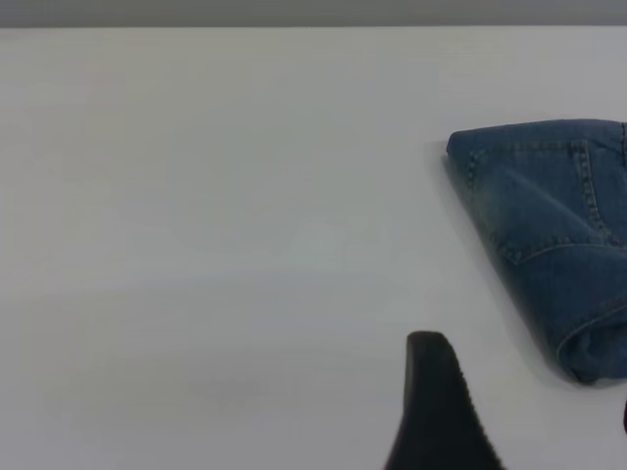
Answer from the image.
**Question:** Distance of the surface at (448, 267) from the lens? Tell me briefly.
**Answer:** The camera sees the surface at (448, 267) at a depth of 21.4 inches.

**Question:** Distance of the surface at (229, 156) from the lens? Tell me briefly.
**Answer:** The camera sees the surface at (229, 156) at a depth of 23.6 inches.

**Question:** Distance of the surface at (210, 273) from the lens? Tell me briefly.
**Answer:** The camera sees the surface at (210, 273) at a depth of 20.3 inches.

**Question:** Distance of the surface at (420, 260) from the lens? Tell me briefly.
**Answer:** The camera sees the surface at (420, 260) at a depth of 21.5 inches.

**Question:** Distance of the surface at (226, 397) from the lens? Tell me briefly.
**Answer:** The camera sees the surface at (226, 397) at a depth of 17.8 inches.

